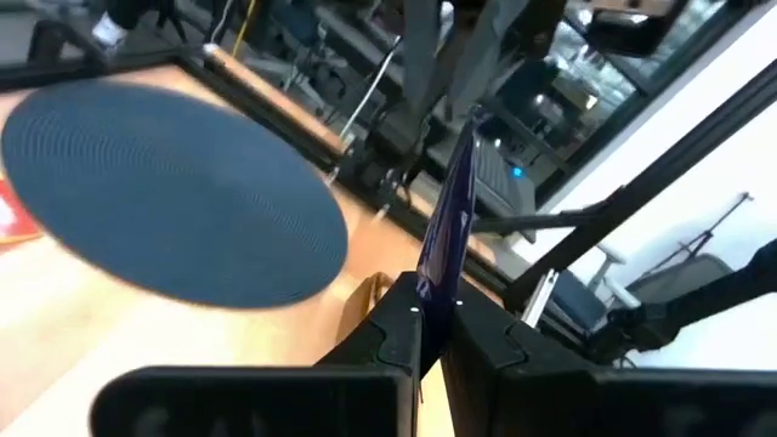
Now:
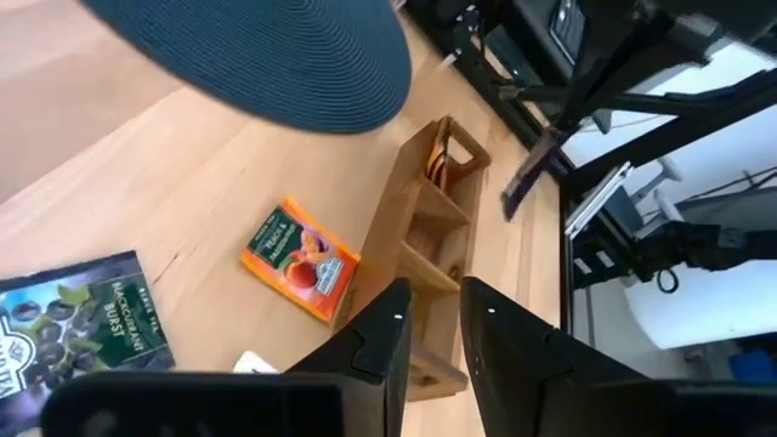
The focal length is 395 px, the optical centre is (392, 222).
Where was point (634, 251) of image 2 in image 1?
[587, 346]
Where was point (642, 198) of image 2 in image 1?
[598, 286]
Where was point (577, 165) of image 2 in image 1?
[513, 278]
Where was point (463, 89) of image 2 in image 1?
[397, 234]
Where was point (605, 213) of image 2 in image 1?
[550, 315]
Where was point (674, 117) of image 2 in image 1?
[574, 227]
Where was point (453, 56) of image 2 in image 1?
[383, 210]
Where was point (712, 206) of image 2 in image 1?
[662, 280]
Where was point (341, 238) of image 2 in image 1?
hidden
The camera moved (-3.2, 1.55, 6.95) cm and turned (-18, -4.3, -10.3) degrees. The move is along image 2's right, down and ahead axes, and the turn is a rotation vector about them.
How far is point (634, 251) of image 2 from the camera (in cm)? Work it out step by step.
Same point in image 1: (587, 346)
Lens distortion: small
Without the rotation = (587, 346) rotated by (18, 4.3, 10.3) degrees = (598, 255)
Disparity in x = 598 − 634 = -36 px
Pixels from centre = 598 − 392 = 206 px
Depth = (focal length × move right − pixels from centre × move ahead) ÷ disparity = (395 × (-3.2) − 206 × 6.95) ÷ (-36) = (-1264 − 1431.7) ÷ (-36) = -2695.7 ÷ (-36) = 74.9 cm
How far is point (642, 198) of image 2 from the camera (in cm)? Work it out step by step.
Same point in image 1: (598, 286)
Lens distortion: small
Without the rotation = (598, 286) rotated by (18, 4.3, 10.3) degrees = (629, 201)
Disparity in x = 629 − 642 = -13 px
Pixels from centre = 629 − 392 = 237 px
Depth = (focal length × move right − pixels from centre × move ahead) ÷ disparity = (395 × (-3.2) − 237 × 6.95) ÷ (-13) = (-1264 − 1647.15) ÷ (-13) = -2911.15 ÷ (-13) = 223.9 cm
